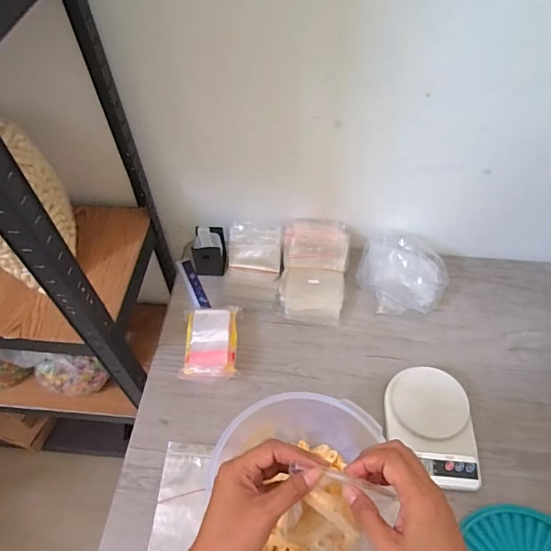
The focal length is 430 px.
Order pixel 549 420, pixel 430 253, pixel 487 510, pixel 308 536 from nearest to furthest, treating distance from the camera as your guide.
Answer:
pixel 308 536
pixel 487 510
pixel 549 420
pixel 430 253

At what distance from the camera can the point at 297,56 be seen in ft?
2.17

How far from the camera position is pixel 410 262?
78.5 centimetres

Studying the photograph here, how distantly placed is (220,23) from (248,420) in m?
0.56

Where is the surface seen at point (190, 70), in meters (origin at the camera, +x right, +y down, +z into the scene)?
(-0.133, -0.318, 0.690)

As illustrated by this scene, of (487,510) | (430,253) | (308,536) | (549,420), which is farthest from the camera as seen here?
(430,253)

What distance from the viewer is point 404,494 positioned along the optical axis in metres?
0.33

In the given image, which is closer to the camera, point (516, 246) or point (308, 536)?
point (308, 536)

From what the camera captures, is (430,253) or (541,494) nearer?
(541,494)

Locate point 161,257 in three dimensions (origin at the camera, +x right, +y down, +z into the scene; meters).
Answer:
(-0.248, -0.039, 0.941)

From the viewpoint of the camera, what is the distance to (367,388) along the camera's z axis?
2.355ft

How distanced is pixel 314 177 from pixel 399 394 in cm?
40.0

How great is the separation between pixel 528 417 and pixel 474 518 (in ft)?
0.63

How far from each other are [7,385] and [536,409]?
3.560 feet

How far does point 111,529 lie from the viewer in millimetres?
592

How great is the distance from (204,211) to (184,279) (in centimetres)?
14.1

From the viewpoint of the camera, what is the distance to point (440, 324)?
0.78 m

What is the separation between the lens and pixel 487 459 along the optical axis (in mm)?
645

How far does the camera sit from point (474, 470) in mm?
620

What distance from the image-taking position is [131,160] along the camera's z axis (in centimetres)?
74.4

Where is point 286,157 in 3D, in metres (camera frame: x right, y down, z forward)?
(0.018, -0.203, 0.761)

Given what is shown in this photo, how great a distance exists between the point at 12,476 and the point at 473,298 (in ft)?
5.61
